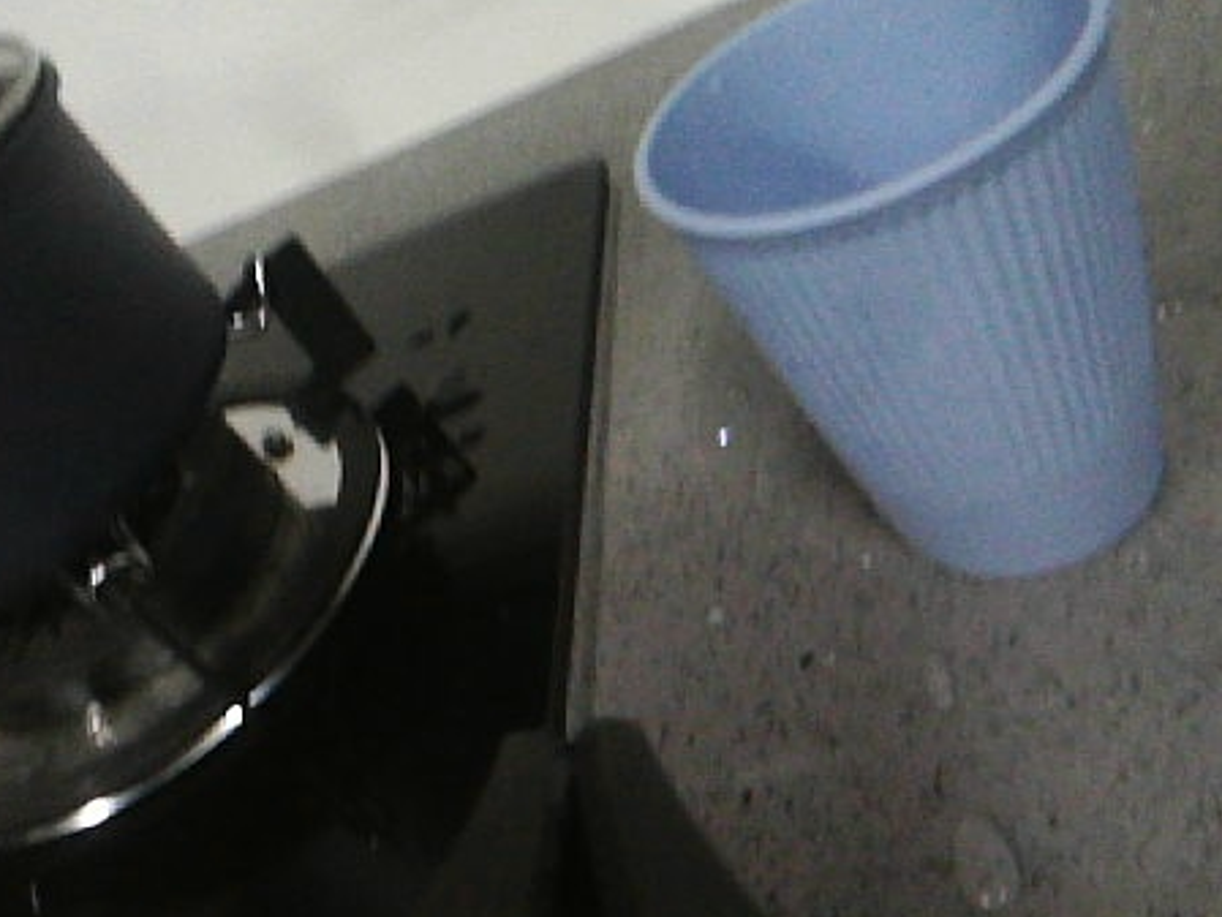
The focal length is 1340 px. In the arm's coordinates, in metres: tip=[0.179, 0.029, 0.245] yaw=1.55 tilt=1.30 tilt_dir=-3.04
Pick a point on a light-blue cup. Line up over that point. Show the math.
Light-blue cup: pixel (861, 219)
Going straight down, the gripper lands: below the picture
Gap right in the picture ≈ 0.039 m
Gap up in the picture ≈ 0.105 m
Picture right, in the arm's axes = (cos(yaw), sin(yaw)) = (cos(1.55), sin(1.55)) = (0.021, 1.000)
Picture up, in the arm's axes = (-sin(yaw), cos(yaw)) = (-1.000, 0.021)
Move = gap right · picture right + gap up · picture up = 0.039 · (0.021, 1.000) + 0.105 · (-1.000, 0.021) = (-0.104, 0.041) m
Target = tip + move = (0.179, 0.029) + (-0.104, 0.041) = (0.075, 0.070) m
Length of the move = √((-0.104)² + 0.041²) = 0.112 m
Lined up before the move (within 0.02 m)? 0.112 ≥ 0.02, so no
